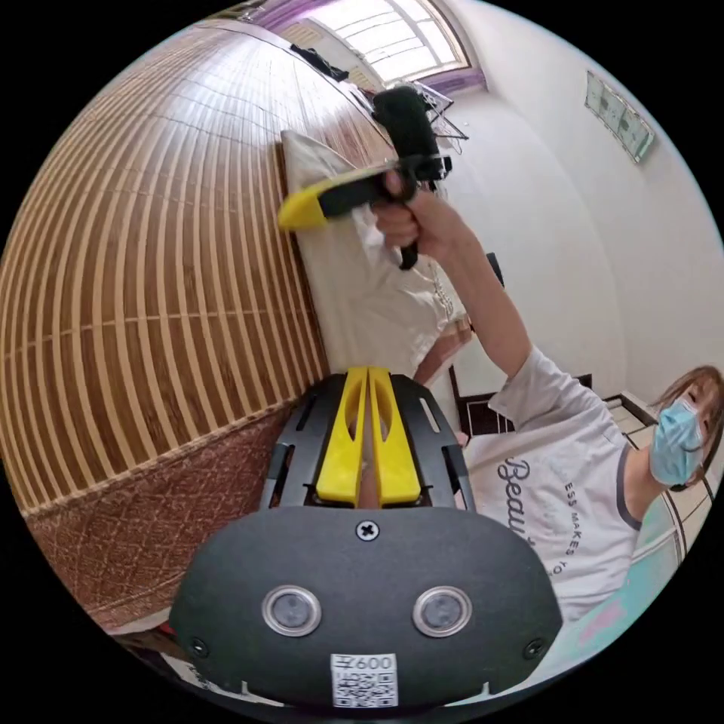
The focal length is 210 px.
Prompt: How much deeper does the surface at (355,238) sit in the image than the surface at (205,219), in inches? Answer in JSON.
Response: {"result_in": 6.5}

Prompt: Estimate depth: the surface at (194,411). (Unit: inches) Answer in JSON.
Response: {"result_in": 4.7}

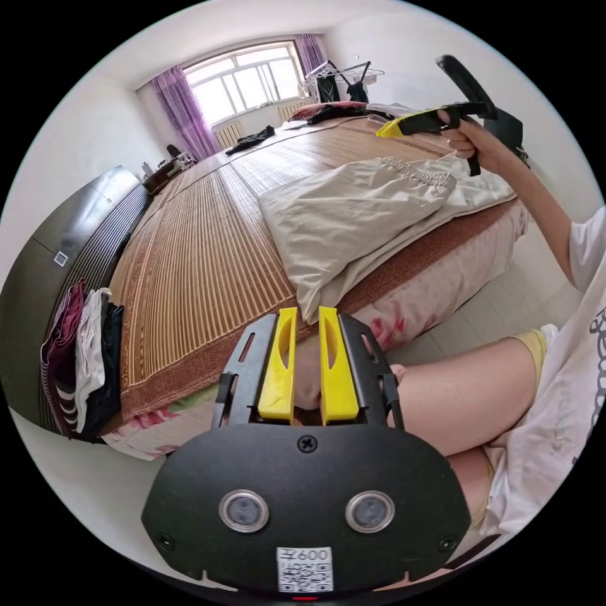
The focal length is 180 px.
Prompt: Estimate depth: the surface at (316,338). (Unit: inches) Answer in JSON.
Response: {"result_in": 13.7}

